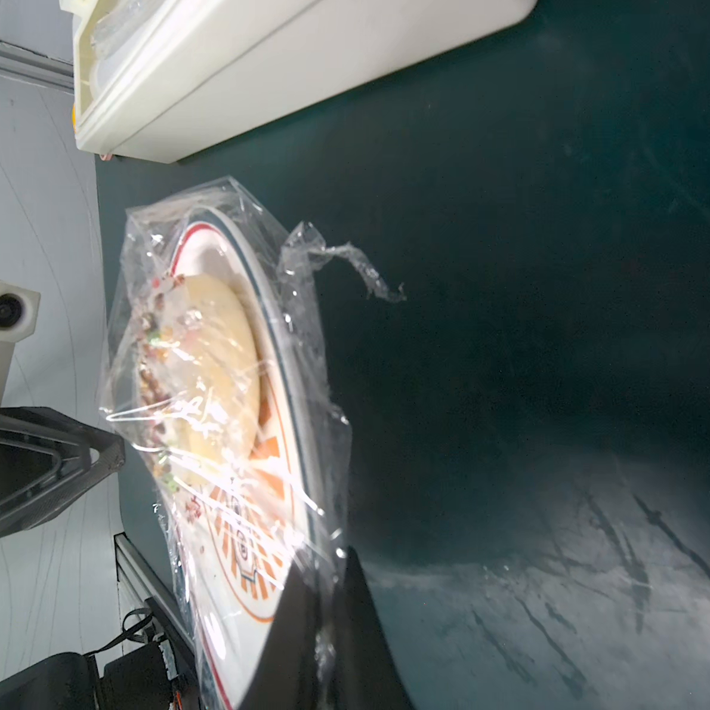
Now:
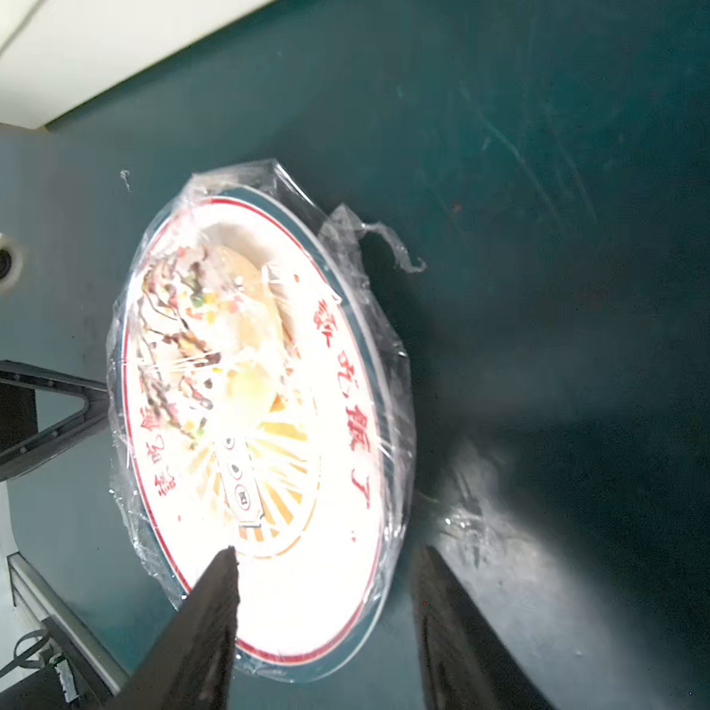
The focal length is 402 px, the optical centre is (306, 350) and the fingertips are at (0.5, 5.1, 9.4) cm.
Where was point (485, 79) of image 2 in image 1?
[675, 141]
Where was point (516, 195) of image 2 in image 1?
out of view
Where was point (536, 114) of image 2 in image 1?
out of view
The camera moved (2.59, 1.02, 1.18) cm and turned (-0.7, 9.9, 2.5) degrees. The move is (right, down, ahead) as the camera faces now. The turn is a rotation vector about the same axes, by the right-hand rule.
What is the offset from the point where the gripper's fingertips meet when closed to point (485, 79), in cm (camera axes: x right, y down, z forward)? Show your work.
In image 1: (675, 141)
Lens distortion: small
With the camera's turn undone = (675, 141) rotated by (0.7, -9.9, -2.5) degrees = (557, 148)
Disparity in x = 557 − 485 = 72 px
Pixels from centre = 557 − 306 = 251 px
Depth = (focal length × move right − pixels from centre × move ahead) / disparity = (402 × 2.59 − 251 × 1.18) / 72 = (1041.18 − 296.18) / 72 = 745 / 72 = 10.3 cm
Right of the camera ≈ 4.6 cm
Down from the camera ≈ -6.5 cm
Offset = (right, down, depth) − fingertips = (4.6, -6.5, 10.3) − (0.5, 5.1, 9.4) = (4.1, -11.6, 0.9) cm
Would closing now pinch that exact spot? no
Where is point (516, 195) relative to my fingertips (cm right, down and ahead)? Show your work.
In image 1: out of view, so can't triangulate
Depth ≈ 9.8 cm
Right of the camera ≈ 5.1 cm
Down from the camera ≈ -3.5 cm
Offset = (right, down, depth) − fingertips = (5.1, -3.5, 9.8) − (0.5, 5.1, 9.4) = (4.6, -8.6, 0.4) cm
Would closing now pinch that exact spot? no
